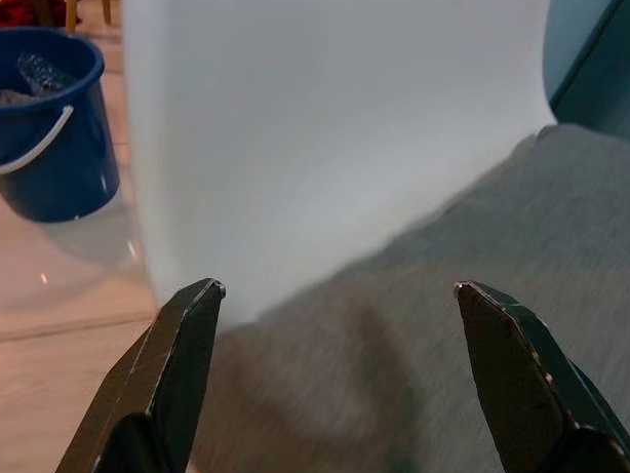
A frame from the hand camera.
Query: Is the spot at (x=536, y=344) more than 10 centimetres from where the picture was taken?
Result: No
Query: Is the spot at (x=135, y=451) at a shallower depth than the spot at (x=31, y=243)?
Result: Yes
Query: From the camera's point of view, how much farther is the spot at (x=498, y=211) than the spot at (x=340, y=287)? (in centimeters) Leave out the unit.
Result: 5.1
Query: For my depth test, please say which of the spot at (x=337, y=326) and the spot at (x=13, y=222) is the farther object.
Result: spot at (x=13, y=222)
